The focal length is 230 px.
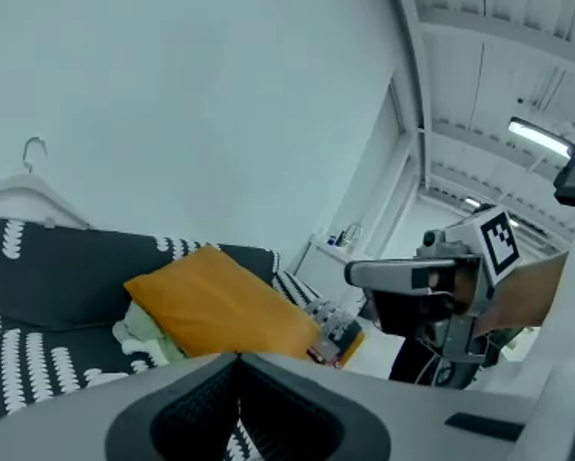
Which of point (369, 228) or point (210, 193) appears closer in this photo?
point (210, 193)

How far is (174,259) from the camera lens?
74.1 centimetres

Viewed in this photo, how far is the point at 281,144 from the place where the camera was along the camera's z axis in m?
1.033

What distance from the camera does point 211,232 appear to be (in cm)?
92.1

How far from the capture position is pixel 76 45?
321 millimetres

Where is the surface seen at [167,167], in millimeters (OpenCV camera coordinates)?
(-372, -206, 658)

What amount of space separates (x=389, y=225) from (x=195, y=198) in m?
3.684

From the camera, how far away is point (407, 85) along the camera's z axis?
6.859 ft

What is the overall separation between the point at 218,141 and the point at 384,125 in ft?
7.216

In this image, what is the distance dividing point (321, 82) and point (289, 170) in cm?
46.9

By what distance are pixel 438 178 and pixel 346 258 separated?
3.334 metres

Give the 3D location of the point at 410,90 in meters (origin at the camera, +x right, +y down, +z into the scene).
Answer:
(1.323, -1.429, 2.185)

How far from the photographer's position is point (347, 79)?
1.229 metres

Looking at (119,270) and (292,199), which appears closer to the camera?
(119,270)

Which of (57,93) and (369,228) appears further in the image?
(369,228)

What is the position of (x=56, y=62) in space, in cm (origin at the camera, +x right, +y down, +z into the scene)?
(-50.2, -40.7, 30.4)

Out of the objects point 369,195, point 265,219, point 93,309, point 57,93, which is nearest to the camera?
point 57,93

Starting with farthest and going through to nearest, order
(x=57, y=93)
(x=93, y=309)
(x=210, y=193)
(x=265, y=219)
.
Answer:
(x=265, y=219) > (x=210, y=193) > (x=93, y=309) > (x=57, y=93)

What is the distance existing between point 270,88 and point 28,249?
3.182 ft

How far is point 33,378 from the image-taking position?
270 mm

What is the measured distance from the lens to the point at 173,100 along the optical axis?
23.02 inches

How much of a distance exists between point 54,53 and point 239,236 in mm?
946

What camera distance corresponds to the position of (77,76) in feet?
1.177
